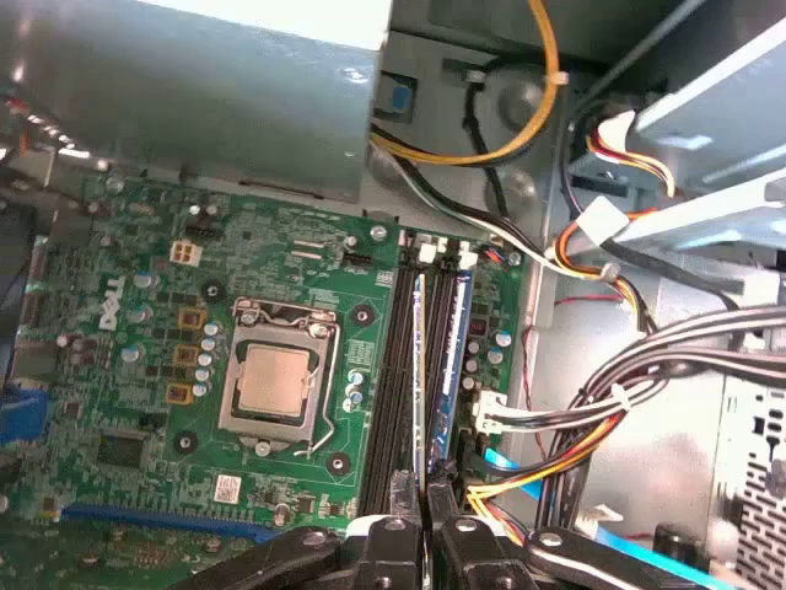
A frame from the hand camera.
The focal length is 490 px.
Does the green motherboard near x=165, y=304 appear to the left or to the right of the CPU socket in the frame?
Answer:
Left
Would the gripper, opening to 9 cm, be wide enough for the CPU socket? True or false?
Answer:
True
